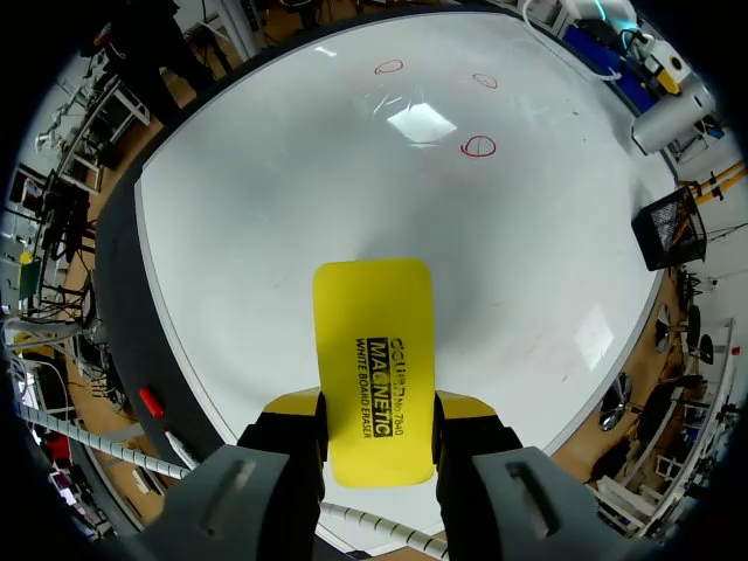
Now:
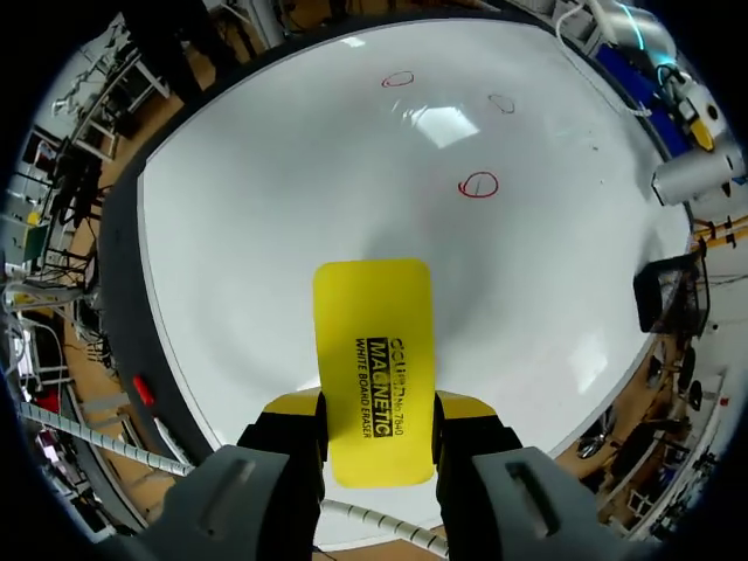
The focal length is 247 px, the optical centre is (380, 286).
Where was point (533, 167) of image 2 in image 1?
[522, 129]
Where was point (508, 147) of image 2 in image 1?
[498, 114]
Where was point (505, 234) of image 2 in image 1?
[510, 184]
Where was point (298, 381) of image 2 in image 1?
hidden
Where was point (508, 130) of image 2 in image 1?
[495, 101]
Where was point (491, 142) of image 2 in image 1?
[481, 111]
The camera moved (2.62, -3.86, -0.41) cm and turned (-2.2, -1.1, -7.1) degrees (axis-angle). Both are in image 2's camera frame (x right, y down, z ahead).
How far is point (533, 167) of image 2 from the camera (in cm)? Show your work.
Same point in image 1: (522, 129)
Lens distortion: too large to triangulate
Estimated depth ≈ 18.6 cm
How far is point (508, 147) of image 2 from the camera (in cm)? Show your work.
Same point in image 1: (498, 114)
Lens distortion: too large to triangulate
Estimated depth ≈ 18.9 cm
